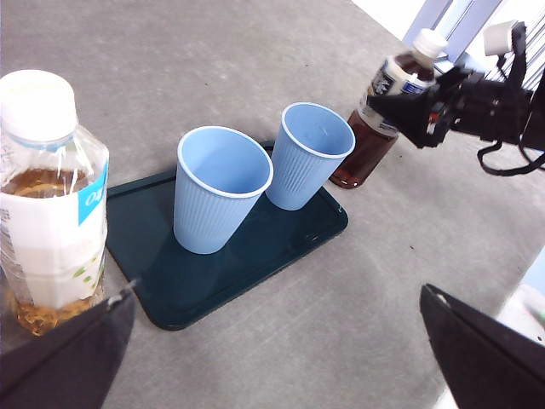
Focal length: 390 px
By how much, and which way, is the dark bottle seen at (405, 72) off to the side of the gripper? No need to be exact. Tell me briefly.
Just about 131 millimetres to the right.
How far from the tips of my gripper is the tray seen at (182, 285)? No need to be exact. Answer in a sentence.
The fingertips are 261 millimetres from the tray seen at (182, 285).
How far ahead of the fingertips, along the approach axis, is the dark bottle seen at (405, 72)? No need to be exact. Tell me briefly.
Close to 324 millimetres.
Point the gripper at the dark bottle seen at (405, 72): going by the camera picture, up or down? Answer in a sentence.
Move the hand up.
